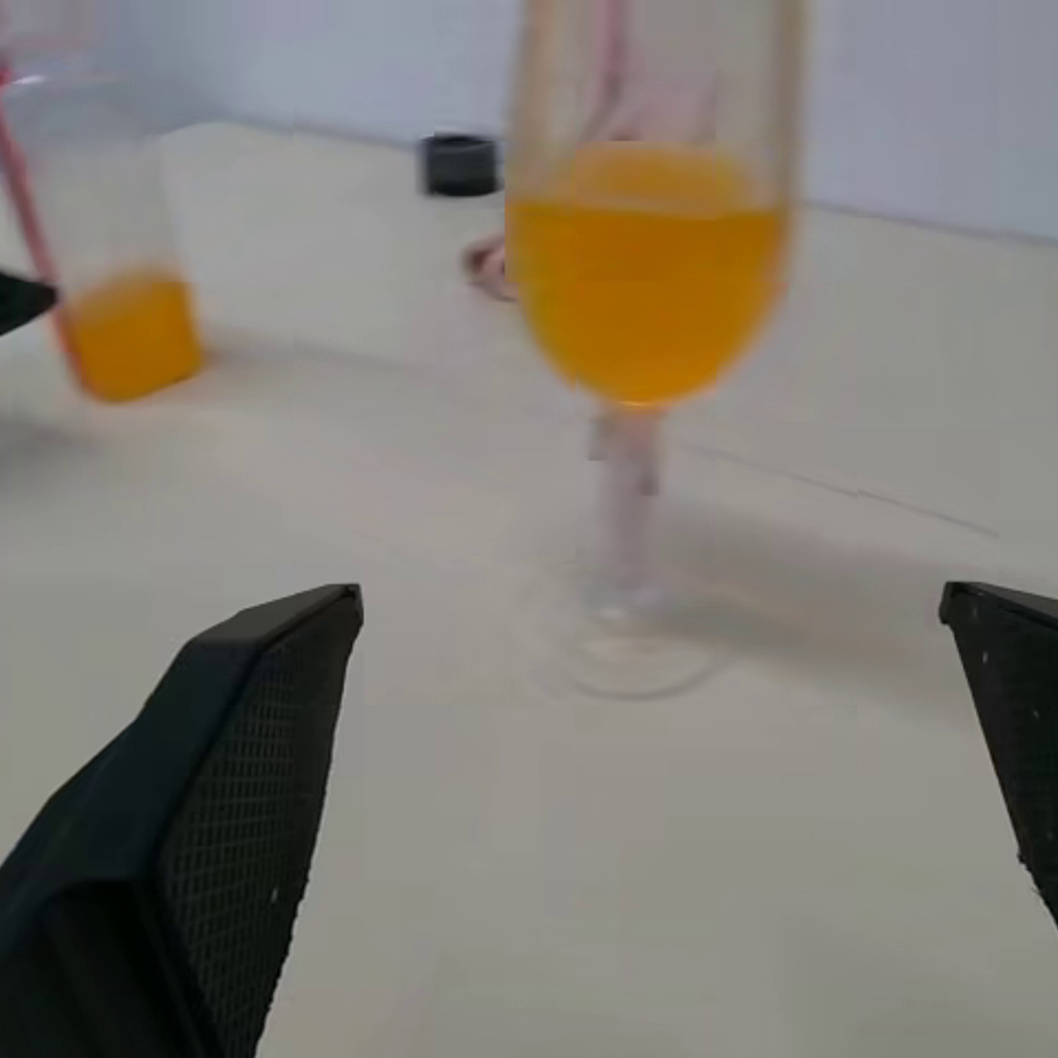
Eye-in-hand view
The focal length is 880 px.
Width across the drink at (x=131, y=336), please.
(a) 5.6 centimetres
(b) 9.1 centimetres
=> a
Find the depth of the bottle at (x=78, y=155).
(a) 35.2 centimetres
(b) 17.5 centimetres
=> a
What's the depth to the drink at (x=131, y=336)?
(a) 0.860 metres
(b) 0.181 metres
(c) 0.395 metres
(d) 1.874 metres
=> c
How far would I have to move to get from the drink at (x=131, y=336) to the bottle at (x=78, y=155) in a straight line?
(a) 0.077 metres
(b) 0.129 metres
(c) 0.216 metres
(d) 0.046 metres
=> a
